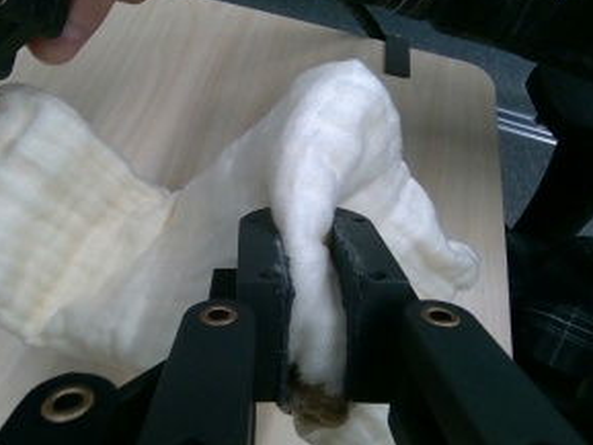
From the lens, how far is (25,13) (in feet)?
0.379

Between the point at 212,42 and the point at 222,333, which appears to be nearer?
the point at 222,333

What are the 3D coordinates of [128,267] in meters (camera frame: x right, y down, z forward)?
(-0.059, 0.016, 0.152)

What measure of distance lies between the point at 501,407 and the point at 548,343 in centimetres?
33.1

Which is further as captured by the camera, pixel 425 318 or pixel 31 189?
pixel 31 189

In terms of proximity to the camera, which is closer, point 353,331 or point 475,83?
point 353,331

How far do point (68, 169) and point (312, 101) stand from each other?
3.75 inches

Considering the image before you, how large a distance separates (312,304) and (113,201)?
0.104 metres

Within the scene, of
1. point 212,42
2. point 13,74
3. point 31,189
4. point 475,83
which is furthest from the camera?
point 475,83

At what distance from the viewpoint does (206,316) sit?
7.0 cm

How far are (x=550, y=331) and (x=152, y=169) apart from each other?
1.001 ft

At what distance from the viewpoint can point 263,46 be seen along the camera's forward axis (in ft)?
1.178

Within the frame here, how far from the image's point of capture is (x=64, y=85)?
1.002 ft

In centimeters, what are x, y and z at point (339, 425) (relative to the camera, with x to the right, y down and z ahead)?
(0.8, 4.0, 8.8)

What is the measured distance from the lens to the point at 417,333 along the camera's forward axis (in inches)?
2.70

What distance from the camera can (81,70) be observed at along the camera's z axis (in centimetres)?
31.4

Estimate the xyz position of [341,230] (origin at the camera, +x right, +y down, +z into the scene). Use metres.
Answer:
(0.009, 0.002, 0.095)

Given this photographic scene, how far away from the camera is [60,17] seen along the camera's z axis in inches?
5.02

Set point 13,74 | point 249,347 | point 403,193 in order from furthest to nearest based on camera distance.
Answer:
point 13,74 > point 403,193 > point 249,347

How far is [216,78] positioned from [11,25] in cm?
22.1

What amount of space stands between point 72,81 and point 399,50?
10.33 inches

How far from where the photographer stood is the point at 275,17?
0.379 m

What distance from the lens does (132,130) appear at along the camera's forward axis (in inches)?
11.65
